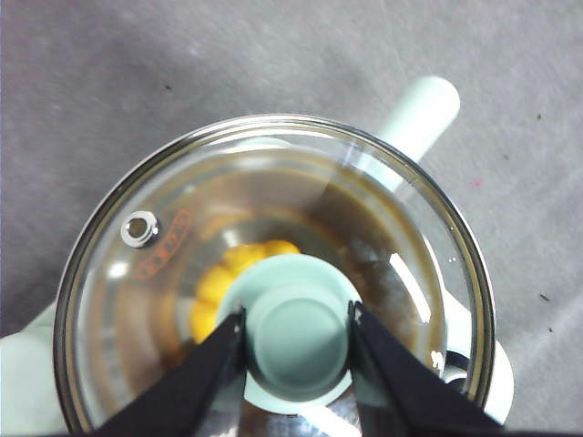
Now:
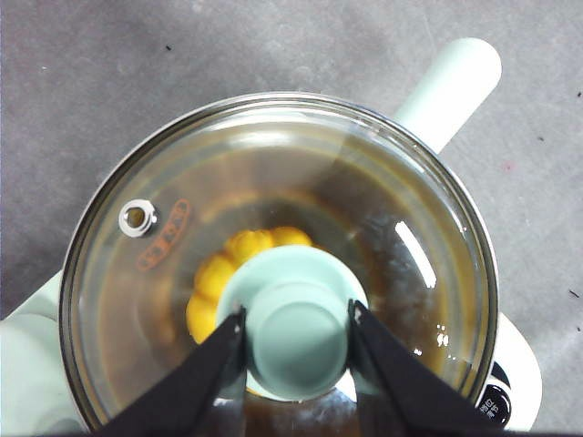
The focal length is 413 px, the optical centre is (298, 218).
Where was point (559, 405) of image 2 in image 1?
[538, 403]
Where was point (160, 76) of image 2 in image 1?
[161, 112]
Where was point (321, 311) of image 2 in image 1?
moved
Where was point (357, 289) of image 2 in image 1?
moved
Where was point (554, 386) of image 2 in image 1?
[531, 385]
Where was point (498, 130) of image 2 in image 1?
[466, 151]
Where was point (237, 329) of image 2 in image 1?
on the gripper
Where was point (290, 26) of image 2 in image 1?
[276, 65]
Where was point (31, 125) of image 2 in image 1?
[44, 158]
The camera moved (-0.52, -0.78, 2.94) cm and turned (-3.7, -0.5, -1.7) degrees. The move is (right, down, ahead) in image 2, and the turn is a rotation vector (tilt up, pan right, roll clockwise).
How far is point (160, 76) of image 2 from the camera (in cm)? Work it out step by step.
Same point in image 1: (161, 112)
Lens distortion: small
Corrected for the turn = (161, 112) rotated by (3.7, 0.5, 1.7) degrees = (166, 79)
Parallax in x = 166 - 160 = 6 px, too small to triangulate
Estimated depth ≈ 30.0 cm
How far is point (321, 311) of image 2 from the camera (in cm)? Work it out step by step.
Same point in image 1: it moved, so can't triangulate
Estimated depth ≈ 10.4 cm
